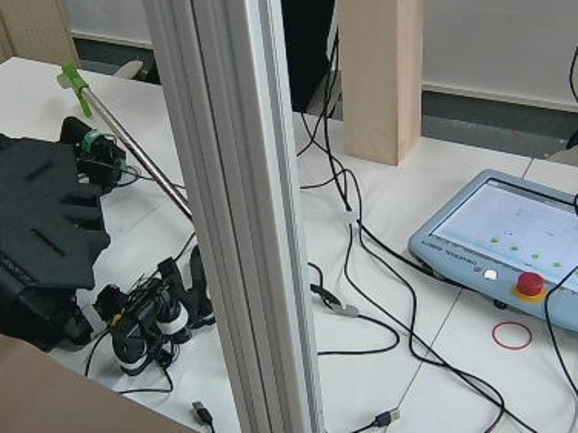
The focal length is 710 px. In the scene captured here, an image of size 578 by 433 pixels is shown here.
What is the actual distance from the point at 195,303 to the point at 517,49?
1817 mm

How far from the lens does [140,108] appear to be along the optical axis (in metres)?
1.393

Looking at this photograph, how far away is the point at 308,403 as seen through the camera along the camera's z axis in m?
0.503

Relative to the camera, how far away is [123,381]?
2.829 feet

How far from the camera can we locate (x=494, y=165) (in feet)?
3.713

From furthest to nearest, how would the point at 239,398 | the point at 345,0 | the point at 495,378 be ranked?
the point at 345,0 → the point at 495,378 → the point at 239,398

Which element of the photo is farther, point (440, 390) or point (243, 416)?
point (440, 390)

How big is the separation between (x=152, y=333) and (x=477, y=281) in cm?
40.1

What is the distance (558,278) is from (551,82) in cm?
164.7

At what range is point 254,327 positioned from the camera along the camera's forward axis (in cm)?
46.2

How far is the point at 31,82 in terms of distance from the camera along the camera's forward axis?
1.524 m

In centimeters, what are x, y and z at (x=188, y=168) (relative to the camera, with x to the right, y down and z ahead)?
(-5.7, -2.7, 39.9)

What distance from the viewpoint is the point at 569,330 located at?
83.3cm

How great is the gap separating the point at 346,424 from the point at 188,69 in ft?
1.786

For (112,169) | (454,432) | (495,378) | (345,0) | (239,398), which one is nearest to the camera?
(239,398)

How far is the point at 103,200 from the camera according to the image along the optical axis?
45.98 inches

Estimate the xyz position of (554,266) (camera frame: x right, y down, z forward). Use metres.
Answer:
(0.326, 0.062, 0.903)

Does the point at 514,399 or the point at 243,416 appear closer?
the point at 243,416

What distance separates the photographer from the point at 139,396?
0.841 m

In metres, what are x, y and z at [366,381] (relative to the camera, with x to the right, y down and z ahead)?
(0.090, 0.193, 0.833)

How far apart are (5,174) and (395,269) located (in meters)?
0.539

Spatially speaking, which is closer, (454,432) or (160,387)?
(454,432)

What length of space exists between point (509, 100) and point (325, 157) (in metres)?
1.467
